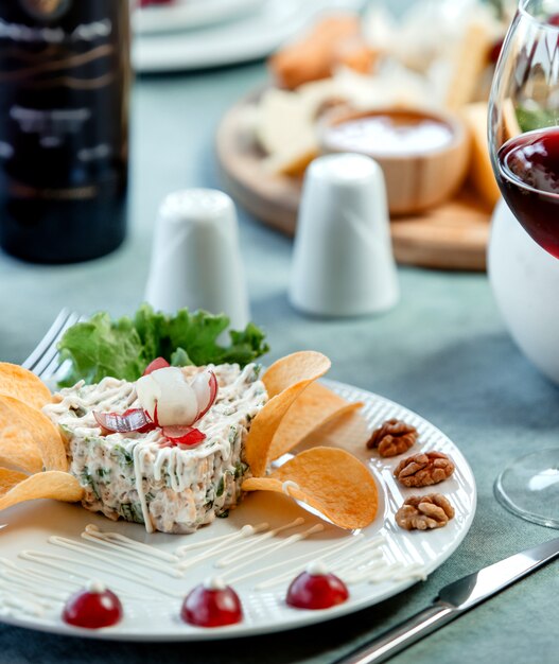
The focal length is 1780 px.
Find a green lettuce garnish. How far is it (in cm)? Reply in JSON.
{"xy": [152, 343], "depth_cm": 78.2}
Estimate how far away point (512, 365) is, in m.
0.868
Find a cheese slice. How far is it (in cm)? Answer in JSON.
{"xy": [481, 154], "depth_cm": 102.2}
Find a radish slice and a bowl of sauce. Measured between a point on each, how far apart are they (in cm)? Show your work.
Radish slice: at (176, 396), depth ≈ 69.6 cm
Bowl of sauce: at (404, 152), depth ≈ 99.6 cm
Offset in the image plane ≈ 16.7 cm
Depth offset = 99.6 − 69.6 = 30.0 cm
Straight-line distance = √(offset in the image plane² + depth offset²) = √(16.7² + 30.0²) = 34.3 cm
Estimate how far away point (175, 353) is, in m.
0.770
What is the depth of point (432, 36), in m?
1.172
